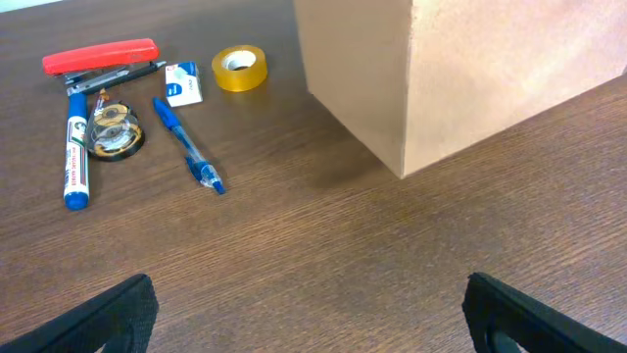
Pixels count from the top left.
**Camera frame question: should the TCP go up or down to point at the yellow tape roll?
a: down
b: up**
b

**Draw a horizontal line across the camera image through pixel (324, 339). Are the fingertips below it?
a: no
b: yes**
a

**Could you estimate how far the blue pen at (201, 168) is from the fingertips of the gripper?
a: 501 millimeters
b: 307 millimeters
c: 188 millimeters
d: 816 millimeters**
c

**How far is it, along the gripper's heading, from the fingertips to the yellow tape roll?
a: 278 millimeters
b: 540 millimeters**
a

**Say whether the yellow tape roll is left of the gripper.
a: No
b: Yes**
b

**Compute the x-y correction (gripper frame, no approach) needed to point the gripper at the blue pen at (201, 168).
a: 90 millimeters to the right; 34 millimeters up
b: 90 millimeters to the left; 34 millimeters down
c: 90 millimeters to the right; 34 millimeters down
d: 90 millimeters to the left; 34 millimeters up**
b

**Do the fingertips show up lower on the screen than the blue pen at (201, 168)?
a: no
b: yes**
b

